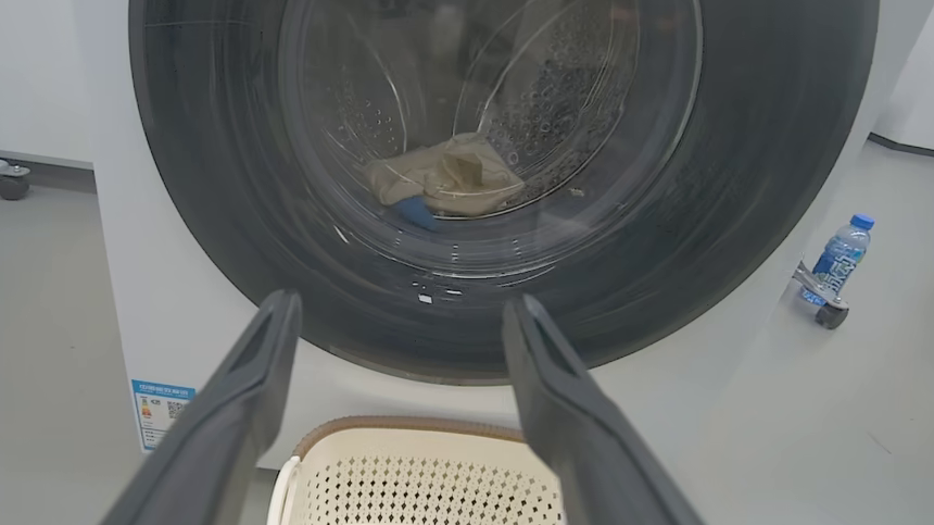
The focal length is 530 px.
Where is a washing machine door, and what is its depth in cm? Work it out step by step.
Location: (203, 71)
Endpoints: (139, 119), (855, 119)
Span in pixels = 855 - 139 = 716 px
Physical span: about 46.5 cm
Distance = focal length * physical span / span in pixels = 530 * 46.5 / 716 = 34.4 cm
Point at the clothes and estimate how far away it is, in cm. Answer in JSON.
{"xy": [453, 178], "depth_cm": 49.8}
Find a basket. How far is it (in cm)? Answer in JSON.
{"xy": [409, 494], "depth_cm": 54.0}
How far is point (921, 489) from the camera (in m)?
0.677
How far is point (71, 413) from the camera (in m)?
0.637
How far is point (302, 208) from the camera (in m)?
0.419
